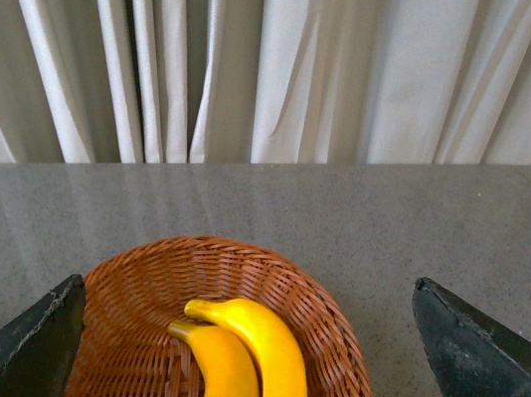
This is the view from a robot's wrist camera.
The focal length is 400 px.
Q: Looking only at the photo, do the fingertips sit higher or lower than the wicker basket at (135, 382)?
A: higher
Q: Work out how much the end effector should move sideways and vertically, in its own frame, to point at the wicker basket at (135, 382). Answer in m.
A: left: 0.073, down: 0.215
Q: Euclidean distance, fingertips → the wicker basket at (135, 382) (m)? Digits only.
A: 0.258
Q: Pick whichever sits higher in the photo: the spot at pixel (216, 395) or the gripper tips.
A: the gripper tips
